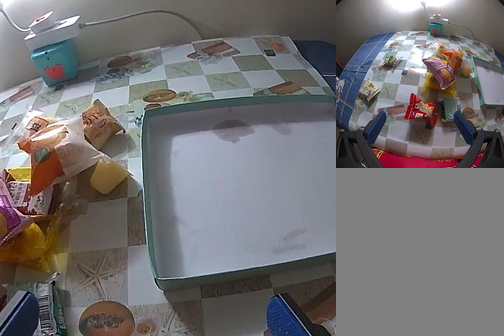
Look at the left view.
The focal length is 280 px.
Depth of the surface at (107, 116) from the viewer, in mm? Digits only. 373
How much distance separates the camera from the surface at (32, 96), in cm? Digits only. 53.5
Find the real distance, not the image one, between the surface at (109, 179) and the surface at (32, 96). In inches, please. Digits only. 14.5
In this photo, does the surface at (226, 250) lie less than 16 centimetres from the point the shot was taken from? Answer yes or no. no
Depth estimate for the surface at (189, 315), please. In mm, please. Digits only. 216
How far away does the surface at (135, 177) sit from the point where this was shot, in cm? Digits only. 33.4
